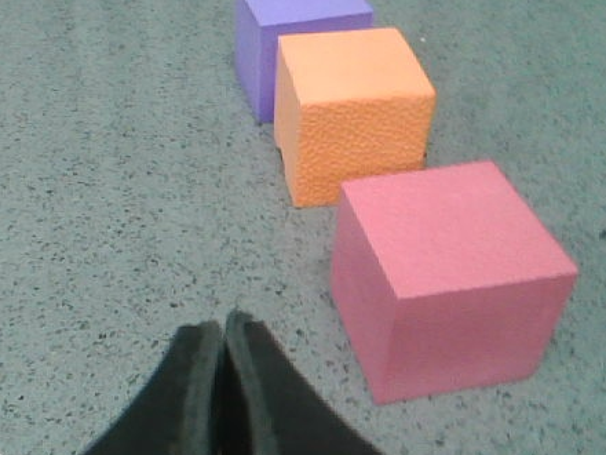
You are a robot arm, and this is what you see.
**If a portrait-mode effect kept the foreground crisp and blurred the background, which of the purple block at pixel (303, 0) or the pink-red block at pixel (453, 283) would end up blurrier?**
The purple block

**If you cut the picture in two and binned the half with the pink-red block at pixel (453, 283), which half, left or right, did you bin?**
Right

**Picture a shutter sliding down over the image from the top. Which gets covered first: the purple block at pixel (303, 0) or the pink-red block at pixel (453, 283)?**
The purple block

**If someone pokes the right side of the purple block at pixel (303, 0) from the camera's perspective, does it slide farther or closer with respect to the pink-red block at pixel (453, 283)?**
Farther

